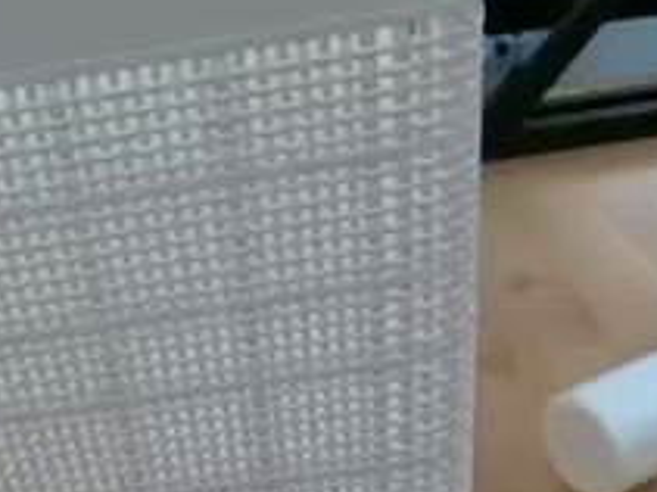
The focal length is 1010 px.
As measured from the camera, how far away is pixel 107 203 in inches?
7.60

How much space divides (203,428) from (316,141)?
6.9 cm

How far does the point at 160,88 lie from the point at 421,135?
0.163 ft

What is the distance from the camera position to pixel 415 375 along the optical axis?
21.9cm

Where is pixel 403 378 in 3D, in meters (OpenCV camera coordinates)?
(0.016, 0.029, 0.218)

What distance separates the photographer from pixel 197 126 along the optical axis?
0.189 metres

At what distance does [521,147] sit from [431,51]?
1.871 feet

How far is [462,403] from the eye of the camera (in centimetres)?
22.6

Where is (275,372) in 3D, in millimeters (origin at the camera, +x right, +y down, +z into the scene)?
(-12, 27, 214)

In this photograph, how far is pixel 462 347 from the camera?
220 mm

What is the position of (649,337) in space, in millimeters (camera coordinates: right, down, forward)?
(145, 43, 468)

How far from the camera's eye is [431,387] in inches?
8.68

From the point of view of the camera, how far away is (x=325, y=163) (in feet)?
0.638

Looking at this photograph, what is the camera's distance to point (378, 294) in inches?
8.20

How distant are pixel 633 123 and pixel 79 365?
2.011ft

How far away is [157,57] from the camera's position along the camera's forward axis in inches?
7.18

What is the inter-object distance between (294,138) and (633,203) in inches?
18.74

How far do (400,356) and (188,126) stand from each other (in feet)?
0.221
